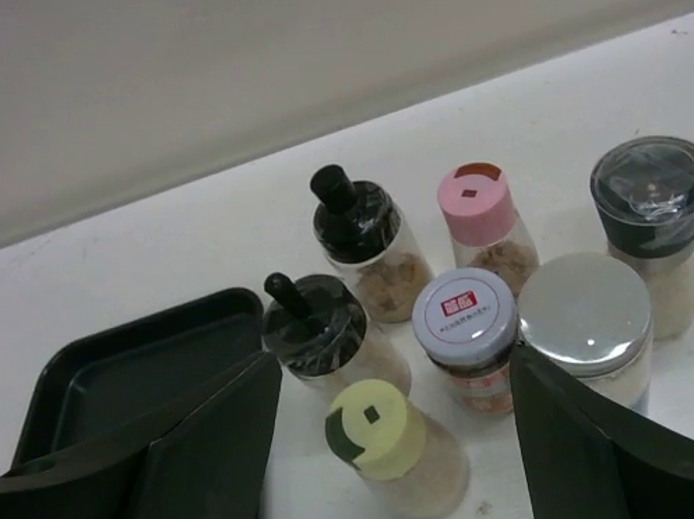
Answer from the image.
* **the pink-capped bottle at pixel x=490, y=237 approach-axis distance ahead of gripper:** 177 millimeters
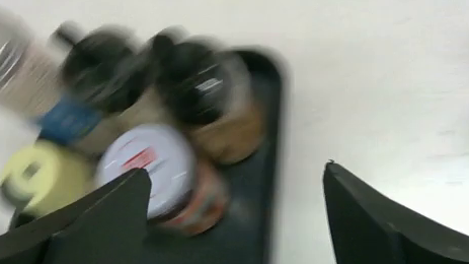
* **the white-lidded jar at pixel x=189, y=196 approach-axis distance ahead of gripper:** 54 millimeters
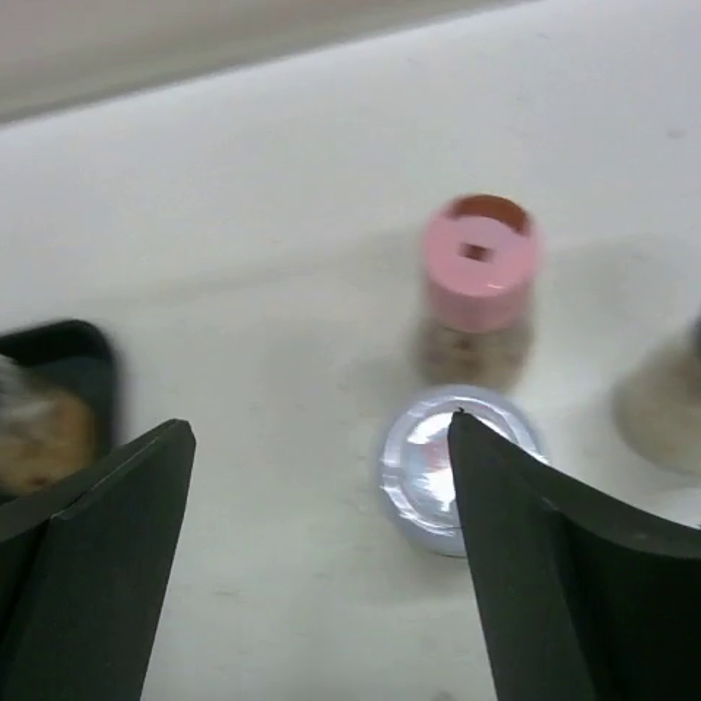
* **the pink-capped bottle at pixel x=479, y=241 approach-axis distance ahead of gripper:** 95 millimeters
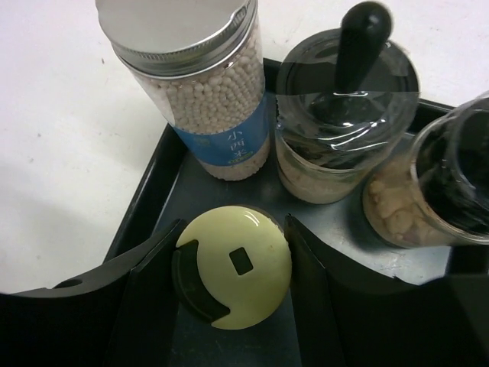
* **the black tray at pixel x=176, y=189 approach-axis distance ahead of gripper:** 73 millimeters
